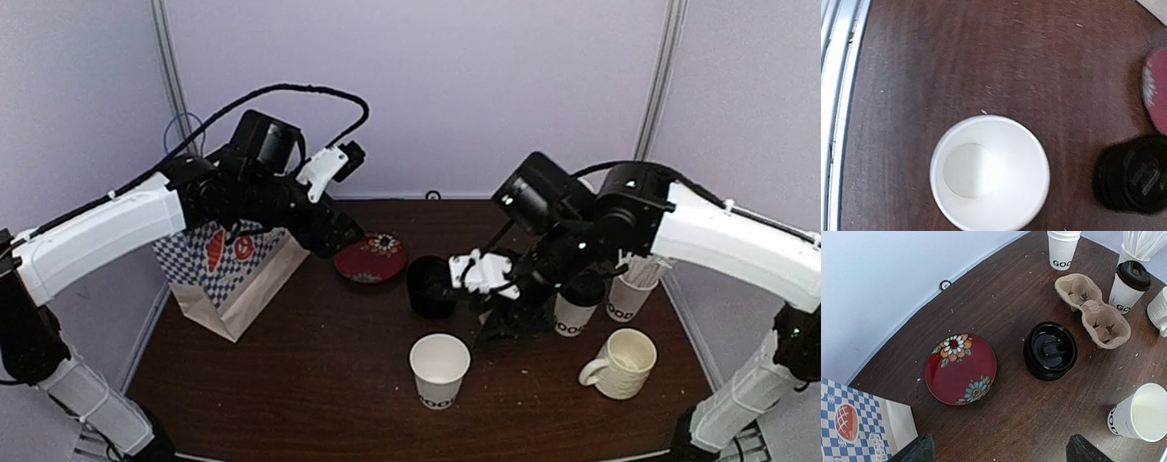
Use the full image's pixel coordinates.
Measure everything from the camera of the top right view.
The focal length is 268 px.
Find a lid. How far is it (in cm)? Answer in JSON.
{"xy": [989, 174], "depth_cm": 29.6}
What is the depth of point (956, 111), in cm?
30.5
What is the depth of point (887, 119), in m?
0.29
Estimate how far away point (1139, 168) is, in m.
0.25
